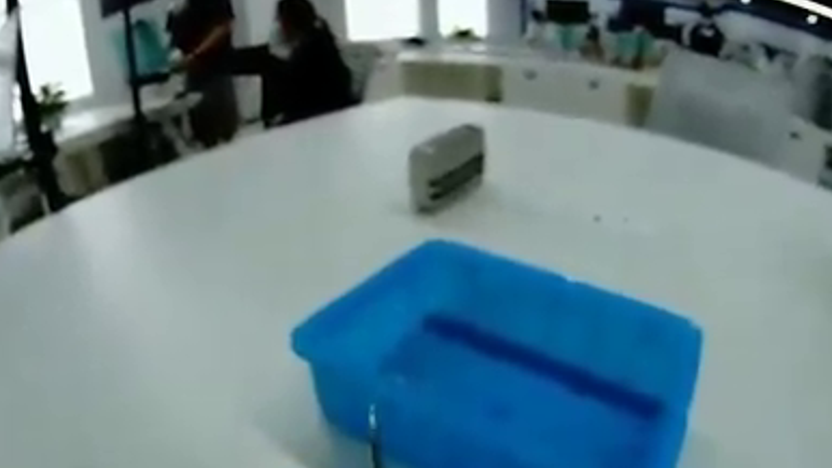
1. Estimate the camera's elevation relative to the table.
17.8 centimeters.
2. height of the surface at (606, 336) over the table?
3.1 centimeters.
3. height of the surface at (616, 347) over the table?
2.7 centimeters.
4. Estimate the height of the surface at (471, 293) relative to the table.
2.9 centimeters.
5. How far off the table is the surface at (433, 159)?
5.8 centimeters.
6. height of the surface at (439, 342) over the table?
0.0 centimeters.
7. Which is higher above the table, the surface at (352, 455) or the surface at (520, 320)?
The surface at (520, 320).
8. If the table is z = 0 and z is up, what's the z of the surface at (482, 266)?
4.8 centimeters.
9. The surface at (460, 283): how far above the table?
3.4 centimeters.
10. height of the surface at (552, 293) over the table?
4.6 centimeters.
